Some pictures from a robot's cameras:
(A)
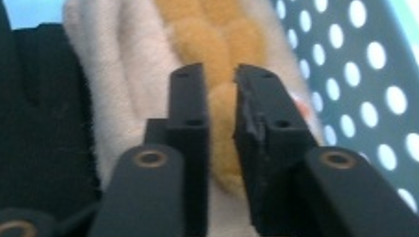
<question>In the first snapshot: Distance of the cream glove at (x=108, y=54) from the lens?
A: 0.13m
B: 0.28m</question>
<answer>A</answer>
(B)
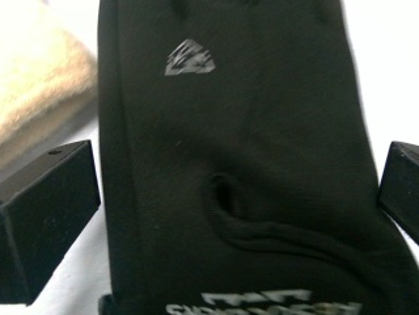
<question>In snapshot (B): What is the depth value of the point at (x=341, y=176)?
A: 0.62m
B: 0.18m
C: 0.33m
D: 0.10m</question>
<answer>D</answer>
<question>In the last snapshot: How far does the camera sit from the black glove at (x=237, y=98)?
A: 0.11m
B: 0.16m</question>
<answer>A</answer>
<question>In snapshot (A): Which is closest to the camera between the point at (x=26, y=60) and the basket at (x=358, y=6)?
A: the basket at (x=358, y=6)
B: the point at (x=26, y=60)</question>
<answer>A</answer>
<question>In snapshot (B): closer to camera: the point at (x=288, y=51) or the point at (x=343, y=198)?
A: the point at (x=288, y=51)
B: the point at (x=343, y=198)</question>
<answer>B</answer>
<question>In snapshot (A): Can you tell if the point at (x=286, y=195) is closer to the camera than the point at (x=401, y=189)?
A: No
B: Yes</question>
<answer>B</answer>
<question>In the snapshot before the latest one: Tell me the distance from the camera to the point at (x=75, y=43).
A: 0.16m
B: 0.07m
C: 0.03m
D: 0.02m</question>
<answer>A</answer>
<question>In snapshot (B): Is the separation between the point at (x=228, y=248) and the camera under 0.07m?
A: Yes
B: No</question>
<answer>B</answer>
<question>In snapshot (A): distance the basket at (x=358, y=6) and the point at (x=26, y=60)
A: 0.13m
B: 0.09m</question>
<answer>A</answer>
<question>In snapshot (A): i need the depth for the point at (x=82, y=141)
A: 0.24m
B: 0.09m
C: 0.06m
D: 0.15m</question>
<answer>D</answer>
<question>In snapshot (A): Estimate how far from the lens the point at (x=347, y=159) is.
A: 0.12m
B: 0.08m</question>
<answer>B</answer>
